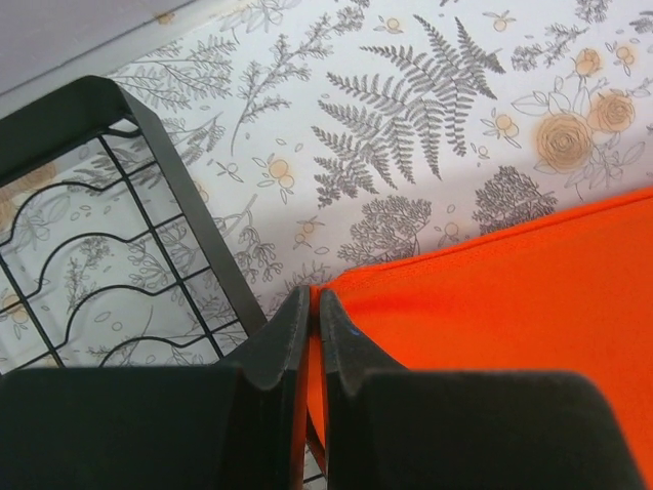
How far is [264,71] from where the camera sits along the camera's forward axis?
26.5 centimetres

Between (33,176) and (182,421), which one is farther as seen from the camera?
(33,176)

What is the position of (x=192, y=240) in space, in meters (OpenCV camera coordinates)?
(-0.087, -0.003, 0.260)

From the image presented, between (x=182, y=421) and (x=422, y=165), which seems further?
(x=422, y=165)

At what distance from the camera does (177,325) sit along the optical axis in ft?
0.850

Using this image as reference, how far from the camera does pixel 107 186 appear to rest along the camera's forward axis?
0.840 ft

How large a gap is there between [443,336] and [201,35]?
0.250 m

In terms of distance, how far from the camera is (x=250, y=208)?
0.263 meters

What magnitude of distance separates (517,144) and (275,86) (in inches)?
6.59

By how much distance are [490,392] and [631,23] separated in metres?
0.356

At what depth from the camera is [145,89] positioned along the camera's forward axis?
0.261 meters

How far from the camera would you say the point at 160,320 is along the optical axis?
0.258 metres

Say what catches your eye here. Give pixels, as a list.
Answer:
- black wire rack (152,255)

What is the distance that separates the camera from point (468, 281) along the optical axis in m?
0.251

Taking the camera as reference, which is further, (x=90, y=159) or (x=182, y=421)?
(x=90, y=159)

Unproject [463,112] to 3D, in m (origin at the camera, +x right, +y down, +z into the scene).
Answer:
(0.092, -0.089, 0.272)

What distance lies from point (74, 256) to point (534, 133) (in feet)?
1.041

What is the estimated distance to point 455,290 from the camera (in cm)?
24.9
